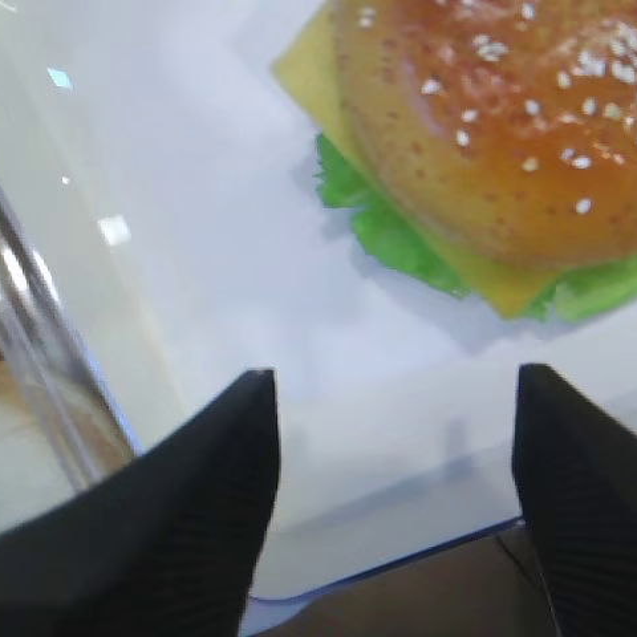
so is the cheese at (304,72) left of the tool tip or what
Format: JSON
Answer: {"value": true}
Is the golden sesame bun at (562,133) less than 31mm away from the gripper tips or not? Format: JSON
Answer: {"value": false}
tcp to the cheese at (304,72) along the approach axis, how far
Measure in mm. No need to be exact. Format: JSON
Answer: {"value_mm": 57}
